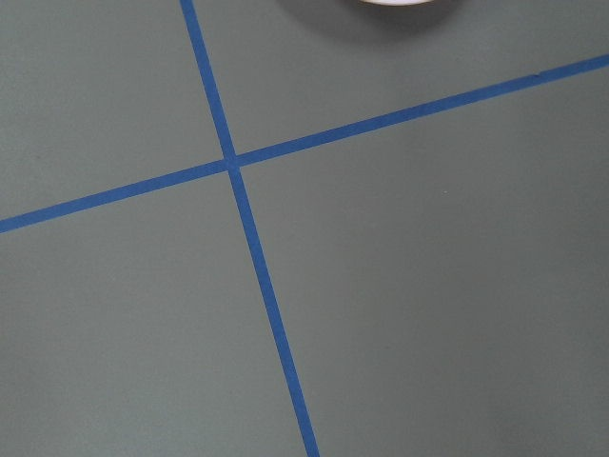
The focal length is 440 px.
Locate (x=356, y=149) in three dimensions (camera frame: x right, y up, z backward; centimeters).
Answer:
(4.4, 6.9, -37.8)

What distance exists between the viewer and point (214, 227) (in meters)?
0.377

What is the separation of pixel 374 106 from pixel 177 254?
211mm

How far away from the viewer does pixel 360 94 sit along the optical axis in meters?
0.378

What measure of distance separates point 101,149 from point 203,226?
0.354 feet

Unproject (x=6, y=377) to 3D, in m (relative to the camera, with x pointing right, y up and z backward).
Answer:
(-0.254, -0.125, -0.374)

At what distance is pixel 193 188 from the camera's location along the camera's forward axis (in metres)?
0.376

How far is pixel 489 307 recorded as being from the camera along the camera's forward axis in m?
0.382

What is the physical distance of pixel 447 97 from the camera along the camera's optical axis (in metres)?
0.379

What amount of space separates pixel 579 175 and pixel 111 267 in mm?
410

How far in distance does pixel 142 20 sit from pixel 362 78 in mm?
193

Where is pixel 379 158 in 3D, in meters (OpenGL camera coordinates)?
(0.064, 0.062, -0.379)

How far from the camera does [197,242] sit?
37.7 centimetres

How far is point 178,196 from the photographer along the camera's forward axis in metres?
0.376

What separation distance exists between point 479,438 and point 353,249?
0.647 feet

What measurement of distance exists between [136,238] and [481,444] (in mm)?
346

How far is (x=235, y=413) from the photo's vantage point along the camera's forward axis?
37.8cm

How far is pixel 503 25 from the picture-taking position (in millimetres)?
380
